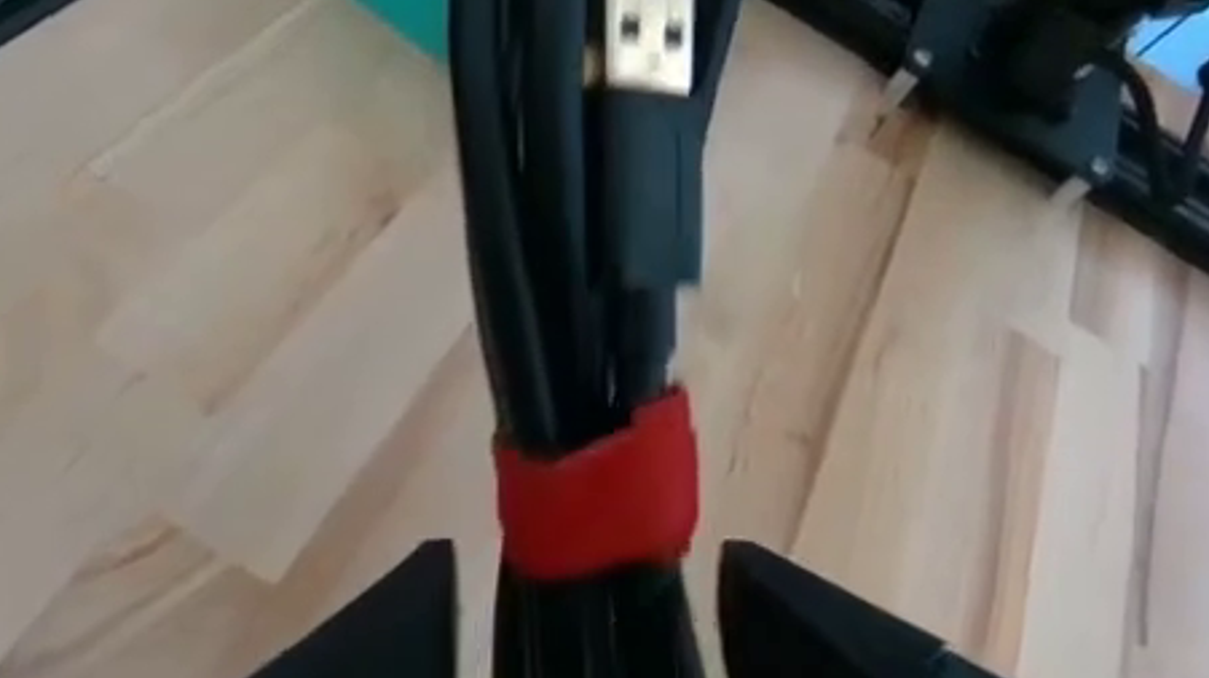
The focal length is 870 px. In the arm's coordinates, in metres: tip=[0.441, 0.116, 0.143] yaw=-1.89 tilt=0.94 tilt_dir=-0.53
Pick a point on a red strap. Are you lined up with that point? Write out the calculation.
Red strap: at (596, 507)
Where the gripper would land if lowered vertically: (599, 571)
Gap right in the image ≈ -0.009 m
Gap up in the image ≈ -0.002 m
Image right, in the arm's axes = (cos(yaw), sin(yaw)) = (cos(-1.89), sin(-1.89)) = (-0.314, -0.949)
Image up, in the arm's axes = (-sin(yaw), cos(yaw)) = (0.949, -0.314)
Move = gap right * image right + gap up * image up = -0.009 * (-0.314, -0.949) + (-0.002) * (0.949, -0.314) = (0.001, 0.009) m
Target = tip + move = (0.441, 0.116) + (0.001, 0.009) = (0.442, 0.125) m
Distance to move = sqrt(0.001^2 + 0.009^2) = 0.009 m
Lined up (within 0.02 m)? 0.009 < 0.02, so yes
